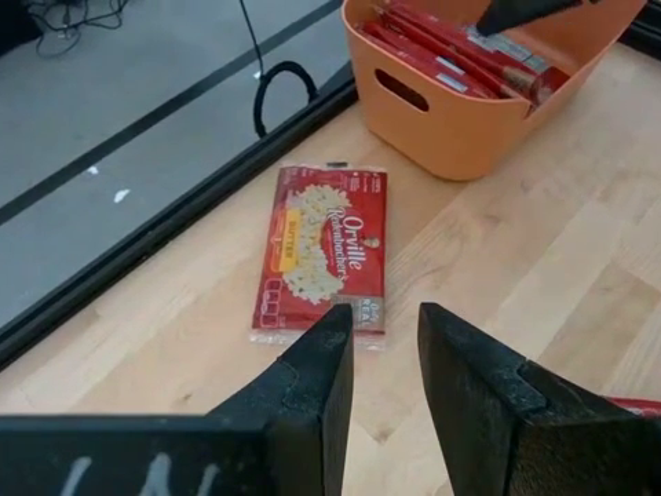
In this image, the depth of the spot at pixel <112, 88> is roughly 70.8 in.
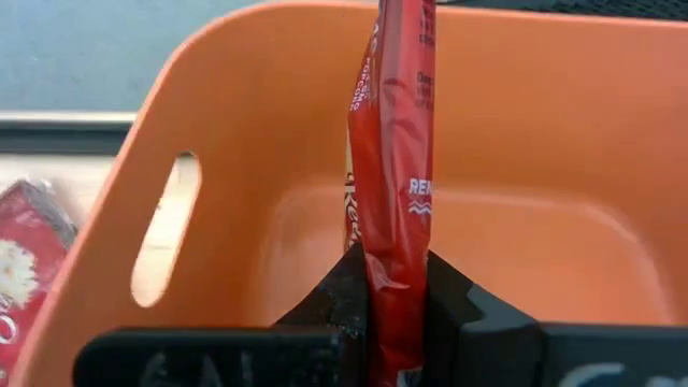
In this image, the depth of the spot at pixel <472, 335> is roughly 2.1 in.
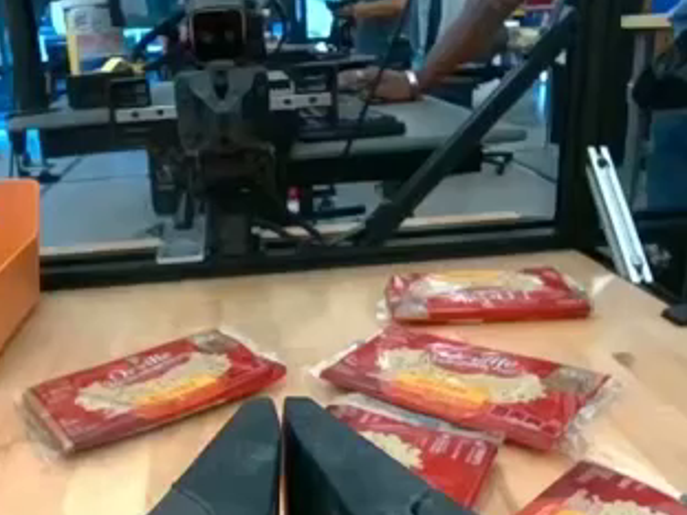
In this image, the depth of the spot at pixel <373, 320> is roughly 24.4 in.
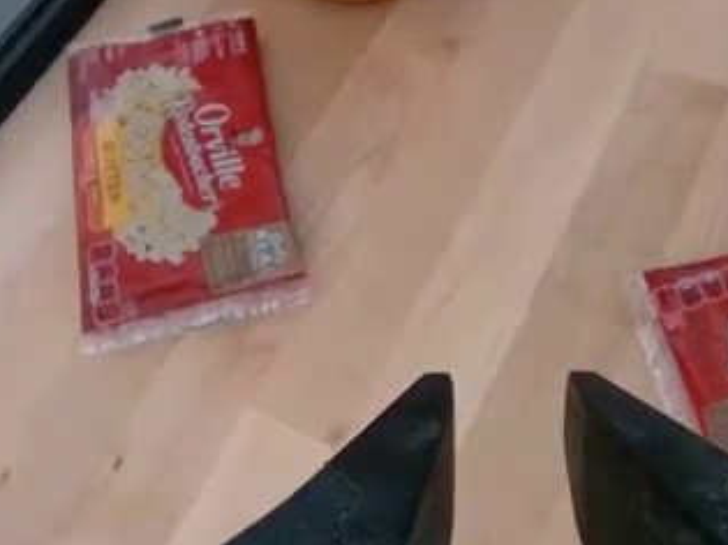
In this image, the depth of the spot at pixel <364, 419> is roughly 12.9 in.
